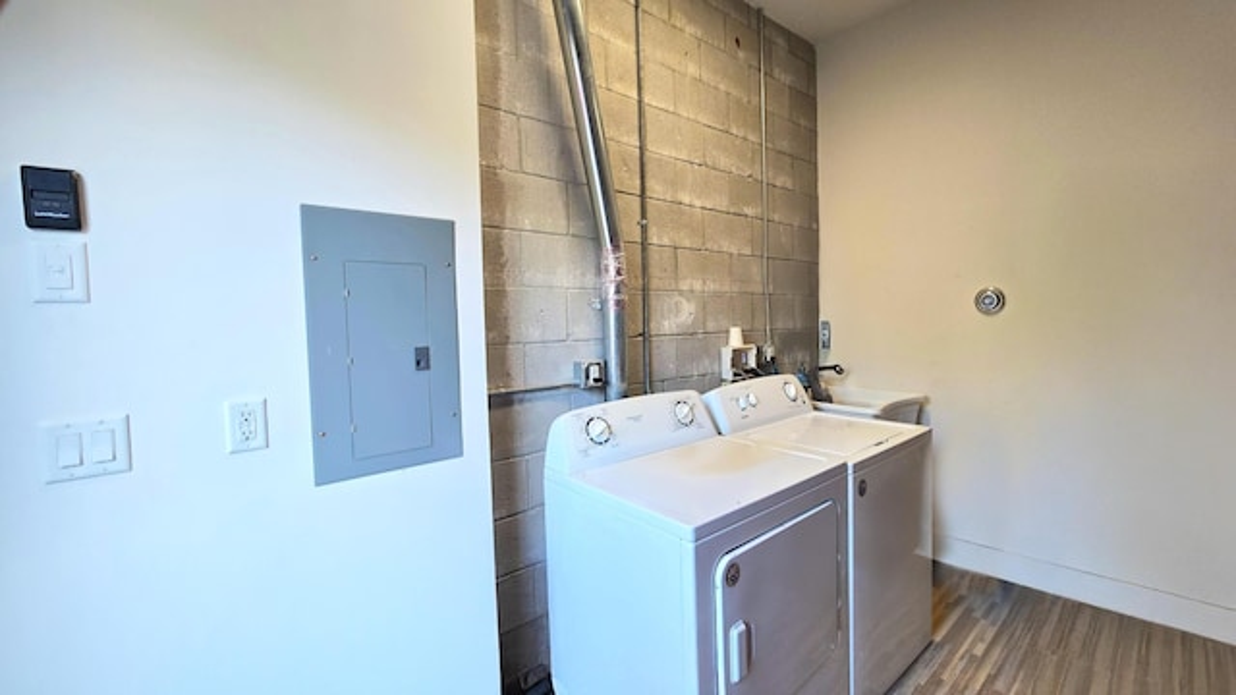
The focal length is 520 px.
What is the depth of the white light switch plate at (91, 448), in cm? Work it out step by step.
Edge pixels: (40, 454), (130, 443)
True size ≈ 16.4 cm
Size in the image = √((130 - 40)² + (454 - 443)²) = 91 px
Depth = focal length × true size / size in the image = 520 × 16.4 / 91 = 93.7 cm
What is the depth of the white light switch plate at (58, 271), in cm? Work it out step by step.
Edge pixels: (61, 240), (61, 303)
True size ≈ 11.2 cm
Size in the image = 303 - 240 = 63 px
Depth = focal length × true size / size in the image = 520 × 11.2 / 63 = 92.4 cm
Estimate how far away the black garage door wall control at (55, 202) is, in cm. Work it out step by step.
Edge pixels: (52, 167), (52, 230)
True size ≈ 10.9 cm
Size in the image = 230 - 167 = 63 px
Depth = focal length × true size / size in the image = 520 × 10.9 / 63 = 90.0 cm
